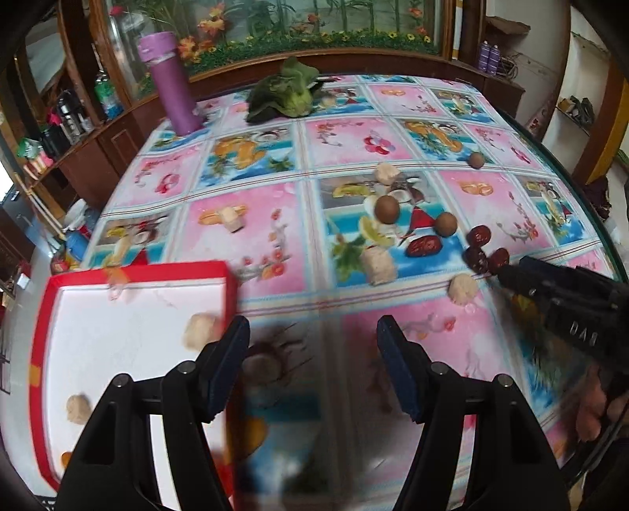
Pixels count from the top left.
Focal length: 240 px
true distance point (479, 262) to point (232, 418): 21.5 cm.
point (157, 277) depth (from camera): 17.4 cm.
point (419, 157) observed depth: 26.1 cm.
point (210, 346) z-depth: 8.7 cm.
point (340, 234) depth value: 20.6 cm.
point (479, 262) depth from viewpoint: 16.6 cm.
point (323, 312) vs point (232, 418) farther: Point (323, 312).
